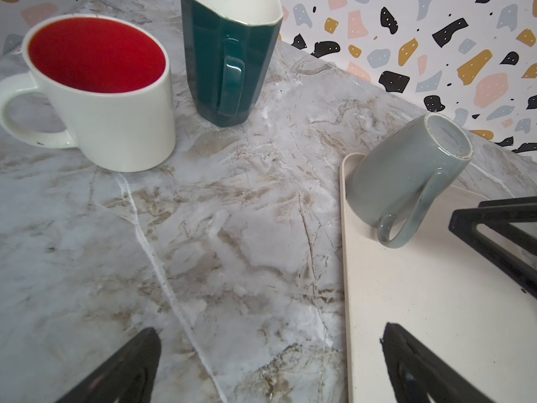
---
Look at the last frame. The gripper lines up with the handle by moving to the left.
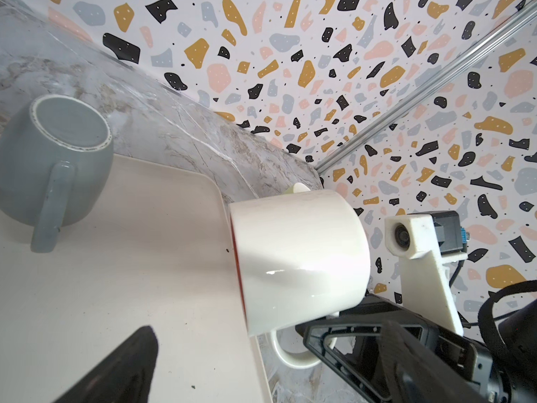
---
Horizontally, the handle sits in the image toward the left.
